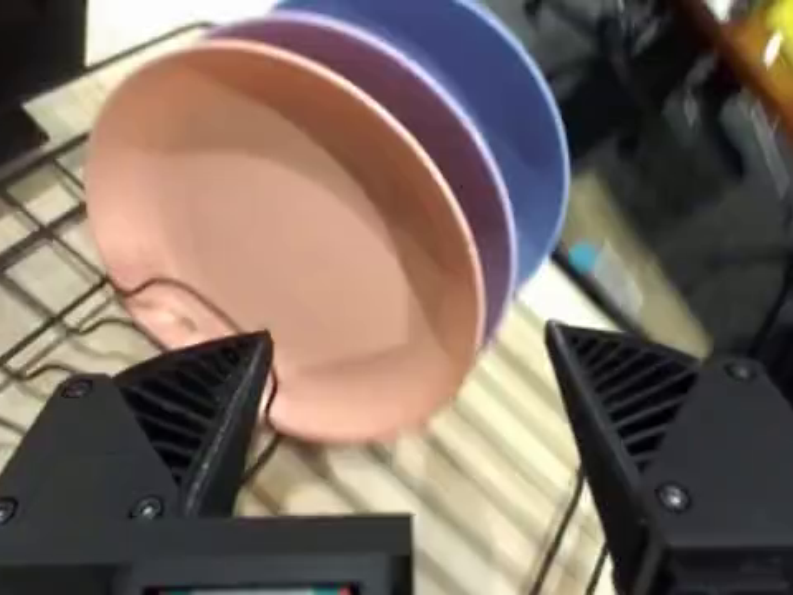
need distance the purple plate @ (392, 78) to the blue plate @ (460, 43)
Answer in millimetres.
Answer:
around 54 millimetres
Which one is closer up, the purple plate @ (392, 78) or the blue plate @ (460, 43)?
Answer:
the purple plate
